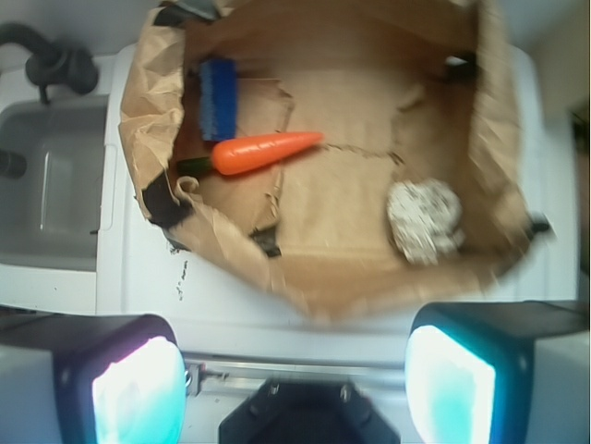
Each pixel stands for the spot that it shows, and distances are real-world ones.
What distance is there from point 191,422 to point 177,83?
0.971ft

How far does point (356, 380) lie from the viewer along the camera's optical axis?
0.26m

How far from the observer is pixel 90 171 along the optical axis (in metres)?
0.37

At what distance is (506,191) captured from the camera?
0.513 ft

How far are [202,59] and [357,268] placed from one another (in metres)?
0.22

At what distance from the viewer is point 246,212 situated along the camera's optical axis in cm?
27.4

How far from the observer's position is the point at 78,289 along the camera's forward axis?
299 mm

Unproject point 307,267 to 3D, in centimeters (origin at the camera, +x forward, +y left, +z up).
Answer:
(25.7, -2.3, -3.5)

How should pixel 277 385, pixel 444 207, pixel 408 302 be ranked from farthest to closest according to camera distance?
pixel 277 385
pixel 444 207
pixel 408 302

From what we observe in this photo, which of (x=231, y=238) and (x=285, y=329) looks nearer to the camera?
(x=231, y=238)

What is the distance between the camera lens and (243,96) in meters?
0.28

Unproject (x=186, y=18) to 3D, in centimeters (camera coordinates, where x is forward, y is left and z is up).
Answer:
(17.1, 5.5, 12.2)

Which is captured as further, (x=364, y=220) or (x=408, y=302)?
(x=364, y=220)

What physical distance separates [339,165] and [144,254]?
19.9 cm

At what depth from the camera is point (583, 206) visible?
0.26 metres

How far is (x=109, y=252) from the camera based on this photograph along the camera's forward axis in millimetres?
285

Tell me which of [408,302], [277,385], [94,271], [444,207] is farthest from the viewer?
[94,271]

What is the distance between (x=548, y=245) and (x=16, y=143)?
0.59m

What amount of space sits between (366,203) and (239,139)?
4.89 inches

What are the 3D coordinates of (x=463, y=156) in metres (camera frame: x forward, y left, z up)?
(0.253, -0.155, 0.059)

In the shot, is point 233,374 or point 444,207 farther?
point 233,374

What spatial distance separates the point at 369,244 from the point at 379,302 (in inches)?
5.28

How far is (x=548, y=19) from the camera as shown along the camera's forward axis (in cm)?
22.4
